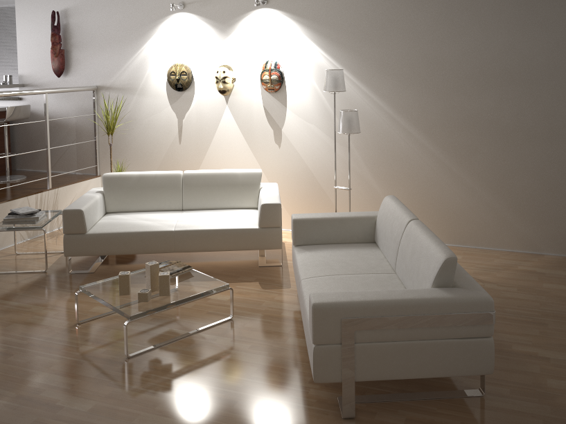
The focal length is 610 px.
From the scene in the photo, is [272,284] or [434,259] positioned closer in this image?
[434,259]

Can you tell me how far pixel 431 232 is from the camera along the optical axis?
11.6ft

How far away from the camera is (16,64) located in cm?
748

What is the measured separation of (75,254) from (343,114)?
250 centimetres

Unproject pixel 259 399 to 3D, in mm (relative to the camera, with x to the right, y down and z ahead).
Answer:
(-119, 947, 3349)

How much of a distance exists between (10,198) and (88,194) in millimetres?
1041

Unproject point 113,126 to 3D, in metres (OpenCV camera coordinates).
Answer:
(-1.77, -0.88, 6.31)

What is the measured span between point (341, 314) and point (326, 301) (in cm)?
9

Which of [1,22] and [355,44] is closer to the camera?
[355,44]

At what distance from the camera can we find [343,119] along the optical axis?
520 centimetres

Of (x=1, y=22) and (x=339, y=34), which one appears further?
(x=1, y=22)

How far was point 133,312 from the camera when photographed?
3.81 m

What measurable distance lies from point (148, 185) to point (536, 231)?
3507 millimetres

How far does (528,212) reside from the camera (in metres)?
5.43

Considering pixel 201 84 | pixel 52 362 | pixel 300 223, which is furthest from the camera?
pixel 201 84

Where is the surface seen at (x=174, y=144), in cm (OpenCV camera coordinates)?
(-119, -74, 669)

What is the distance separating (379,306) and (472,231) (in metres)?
2.94

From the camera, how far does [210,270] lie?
17.3 ft

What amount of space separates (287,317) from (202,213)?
157cm

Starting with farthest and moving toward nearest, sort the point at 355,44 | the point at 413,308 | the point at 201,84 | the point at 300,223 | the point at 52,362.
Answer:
the point at 201,84 > the point at 355,44 > the point at 300,223 > the point at 52,362 > the point at 413,308

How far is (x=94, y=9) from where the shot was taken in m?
6.70

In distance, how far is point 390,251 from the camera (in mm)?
4065

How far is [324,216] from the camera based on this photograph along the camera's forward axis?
459cm
